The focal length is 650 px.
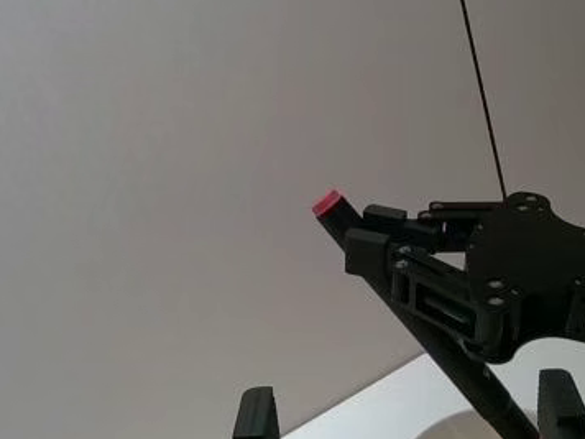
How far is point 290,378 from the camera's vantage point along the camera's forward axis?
1.801 feet

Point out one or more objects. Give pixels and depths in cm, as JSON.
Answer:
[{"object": "pen", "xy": [428, 331], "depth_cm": 26.4}]

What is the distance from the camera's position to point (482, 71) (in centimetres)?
54.7

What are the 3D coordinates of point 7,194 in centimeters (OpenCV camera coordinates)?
(-17.9, -1.7, 43.8)

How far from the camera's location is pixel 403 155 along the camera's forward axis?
1.767 ft

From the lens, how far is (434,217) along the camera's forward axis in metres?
0.27

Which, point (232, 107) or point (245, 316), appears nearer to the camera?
point (232, 107)

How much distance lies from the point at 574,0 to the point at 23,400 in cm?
55.3

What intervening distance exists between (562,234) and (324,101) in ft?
0.96

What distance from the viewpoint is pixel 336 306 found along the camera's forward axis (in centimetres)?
54.9

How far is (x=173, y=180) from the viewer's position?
1.557ft

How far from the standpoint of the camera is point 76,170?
45.0cm

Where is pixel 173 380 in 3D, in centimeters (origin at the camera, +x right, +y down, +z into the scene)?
(-8.8, 12.1, 51.1)

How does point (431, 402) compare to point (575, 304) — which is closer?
point (575, 304)

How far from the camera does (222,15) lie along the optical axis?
0.46 metres

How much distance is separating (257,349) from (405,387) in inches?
5.17

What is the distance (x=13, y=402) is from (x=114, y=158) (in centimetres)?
17.8

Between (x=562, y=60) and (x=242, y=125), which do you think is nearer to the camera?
(x=242, y=125)
